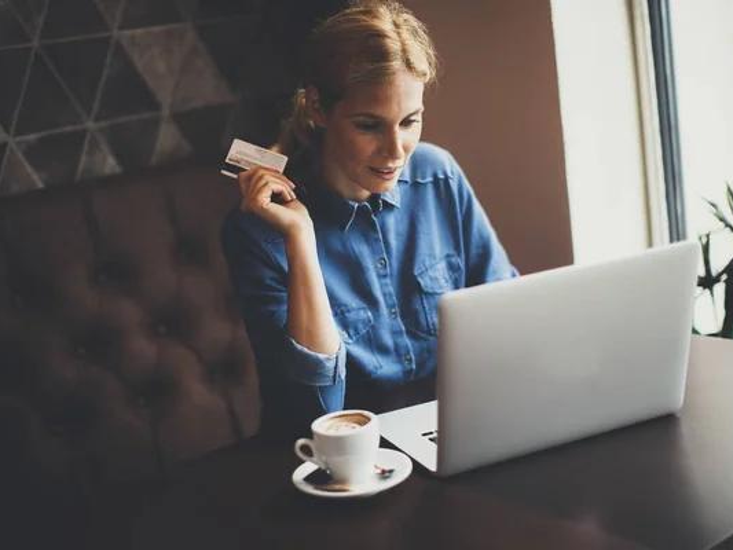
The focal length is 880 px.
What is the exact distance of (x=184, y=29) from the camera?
5.74 ft

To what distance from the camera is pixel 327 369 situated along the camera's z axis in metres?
1.15

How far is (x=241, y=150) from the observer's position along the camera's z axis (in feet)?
3.83

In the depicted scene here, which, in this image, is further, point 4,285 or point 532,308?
point 4,285

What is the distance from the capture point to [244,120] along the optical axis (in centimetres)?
184

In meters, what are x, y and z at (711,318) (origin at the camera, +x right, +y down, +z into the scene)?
(0.72, 0.09, 1.84)

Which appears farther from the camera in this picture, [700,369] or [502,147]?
[502,147]

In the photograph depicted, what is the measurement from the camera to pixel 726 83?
5.66 ft

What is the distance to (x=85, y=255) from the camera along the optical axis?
59.8 inches

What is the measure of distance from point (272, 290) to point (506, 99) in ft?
2.44

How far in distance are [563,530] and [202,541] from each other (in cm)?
32

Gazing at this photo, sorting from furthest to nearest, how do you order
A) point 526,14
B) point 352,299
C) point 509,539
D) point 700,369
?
point 526,14 > point 352,299 > point 700,369 > point 509,539

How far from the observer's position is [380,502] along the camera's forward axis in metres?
0.84

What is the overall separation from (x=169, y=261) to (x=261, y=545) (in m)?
0.89

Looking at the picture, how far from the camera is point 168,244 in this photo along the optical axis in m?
1.59

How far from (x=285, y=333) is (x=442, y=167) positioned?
47cm

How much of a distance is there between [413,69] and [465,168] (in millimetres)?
647

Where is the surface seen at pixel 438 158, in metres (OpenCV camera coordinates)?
(0.12, -0.20, 1.49)

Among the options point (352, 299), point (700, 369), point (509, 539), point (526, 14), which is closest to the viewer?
point (509, 539)

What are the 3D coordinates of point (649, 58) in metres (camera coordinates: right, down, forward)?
(0.57, -0.43, 1.76)

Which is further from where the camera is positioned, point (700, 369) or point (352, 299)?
point (352, 299)

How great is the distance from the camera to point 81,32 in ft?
5.41

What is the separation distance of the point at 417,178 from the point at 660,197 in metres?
0.63
